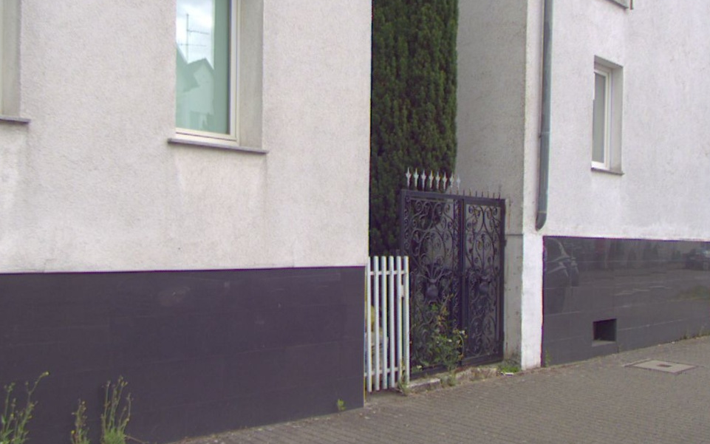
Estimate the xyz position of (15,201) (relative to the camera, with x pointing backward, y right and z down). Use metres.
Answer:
(-4.02, -1.94, -0.12)

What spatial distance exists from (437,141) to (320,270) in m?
2.43

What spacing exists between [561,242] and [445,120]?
2.34m

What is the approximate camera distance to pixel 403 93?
7.61 metres

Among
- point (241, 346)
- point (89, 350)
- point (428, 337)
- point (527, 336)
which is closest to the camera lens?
point (89, 350)

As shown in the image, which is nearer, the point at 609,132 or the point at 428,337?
the point at 428,337

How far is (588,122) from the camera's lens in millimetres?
9512

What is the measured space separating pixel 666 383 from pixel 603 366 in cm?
101

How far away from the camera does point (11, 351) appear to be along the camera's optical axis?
3.94 metres

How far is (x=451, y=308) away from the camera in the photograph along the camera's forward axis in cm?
772

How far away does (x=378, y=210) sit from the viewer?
768 centimetres

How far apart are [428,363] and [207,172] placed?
10.8ft

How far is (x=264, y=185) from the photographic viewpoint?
17.8 feet

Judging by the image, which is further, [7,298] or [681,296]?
[681,296]

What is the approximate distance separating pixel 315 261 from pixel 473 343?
3.06m

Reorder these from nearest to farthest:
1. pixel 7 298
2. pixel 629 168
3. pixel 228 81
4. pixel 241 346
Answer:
pixel 7 298
pixel 241 346
pixel 228 81
pixel 629 168

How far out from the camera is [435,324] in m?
7.45

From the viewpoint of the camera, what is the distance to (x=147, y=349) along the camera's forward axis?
15.1ft

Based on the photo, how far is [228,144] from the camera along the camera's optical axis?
16.8ft

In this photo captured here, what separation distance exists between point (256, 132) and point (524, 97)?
4047mm

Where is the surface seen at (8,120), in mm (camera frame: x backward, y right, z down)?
(-3998, -1965, -560)

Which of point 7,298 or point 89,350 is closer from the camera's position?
point 7,298

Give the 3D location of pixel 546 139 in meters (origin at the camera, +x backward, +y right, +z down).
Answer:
(-8.52, 2.11, -0.87)
